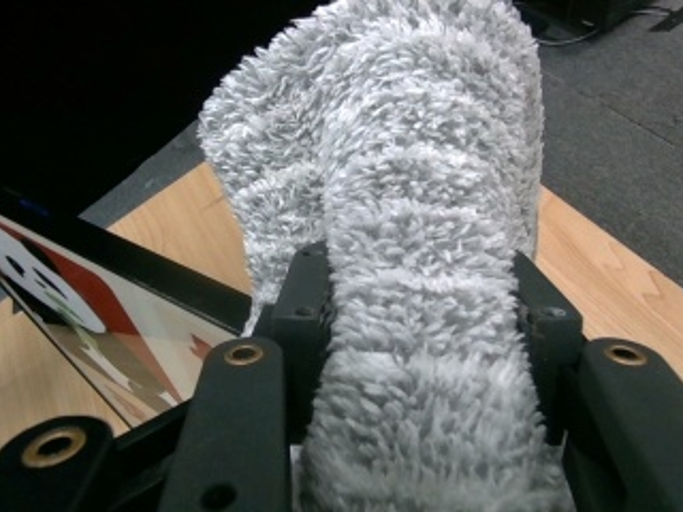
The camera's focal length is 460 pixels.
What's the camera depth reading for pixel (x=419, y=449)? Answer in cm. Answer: 7.3 centimeters
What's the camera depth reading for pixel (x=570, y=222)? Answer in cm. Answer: 42.3 centimeters
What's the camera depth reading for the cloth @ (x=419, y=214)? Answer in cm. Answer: 8.5 centimeters
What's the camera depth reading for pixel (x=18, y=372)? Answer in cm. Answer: 51.7 centimeters
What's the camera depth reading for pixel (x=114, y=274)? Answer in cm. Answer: 16.5 centimeters
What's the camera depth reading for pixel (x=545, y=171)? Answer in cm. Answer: 120.5 centimeters
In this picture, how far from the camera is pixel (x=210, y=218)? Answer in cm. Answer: 53.8 centimeters
